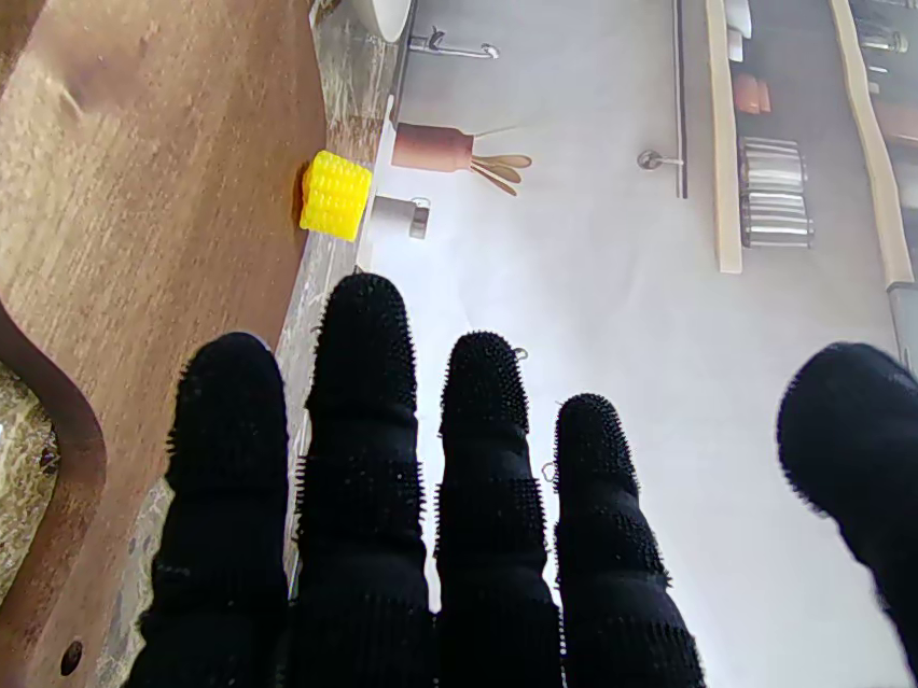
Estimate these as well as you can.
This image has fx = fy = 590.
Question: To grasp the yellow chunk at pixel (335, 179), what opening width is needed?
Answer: about 3.7 centimeters

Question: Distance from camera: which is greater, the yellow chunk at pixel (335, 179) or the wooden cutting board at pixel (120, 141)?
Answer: the yellow chunk

